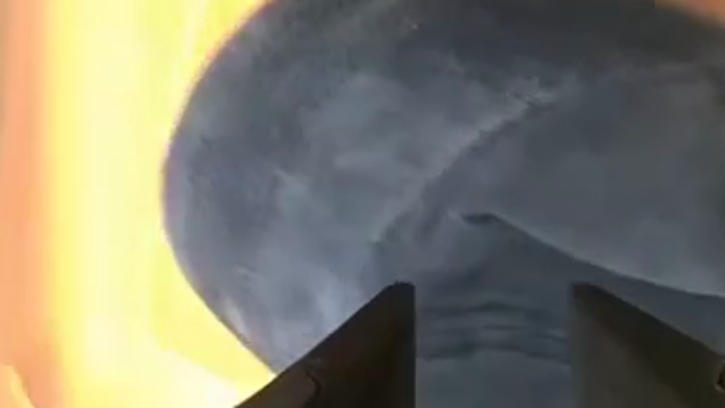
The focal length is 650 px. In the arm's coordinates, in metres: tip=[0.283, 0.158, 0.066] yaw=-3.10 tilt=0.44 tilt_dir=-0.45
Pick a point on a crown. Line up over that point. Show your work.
Crown: at (480, 266)
Going straight down, the gripper lands at: (508, 304)
Gap right in the image ≈ -0.005 m
Gap up in the image ≈ 0.006 m
Image right, in the arm's axes = (cos(yaw), sin(yaw)) = (cos(-3.10), sin(-3.10)) = (-0.999, -0.042)
Image up, in the arm's axes = (-sin(yaw), cos(yaw)) = (0.042, -0.999)
Move = gap right × image right + gap up × image up = -0.005 × (-0.999, -0.042) + 0.006 × (0.042, -0.999) = (0.005, -0.006) m
New position = tip + move = (0.283, 0.158) + (0.005, -0.006) = (0.288, 0.152) m
Distance to move = √(0.005² + (-0.006)²) = 0.008 m
Lined up already (within 0.02 m)? 0.008 < 0.02, so yes
